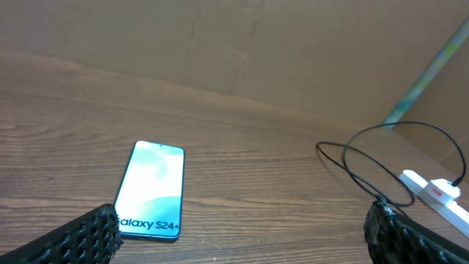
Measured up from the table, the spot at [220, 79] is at 3.2 cm.
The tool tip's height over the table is 16.7 cm.
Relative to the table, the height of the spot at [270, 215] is 0.0 cm.
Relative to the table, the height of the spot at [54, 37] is 3.9 cm.
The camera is 24.1 cm above the table.
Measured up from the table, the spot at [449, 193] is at 5.1 cm.
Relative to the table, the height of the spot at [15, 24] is 4.6 cm.
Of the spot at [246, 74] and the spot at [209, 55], the spot at [209, 55] is higher.
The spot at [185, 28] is 13.0 cm above the table.
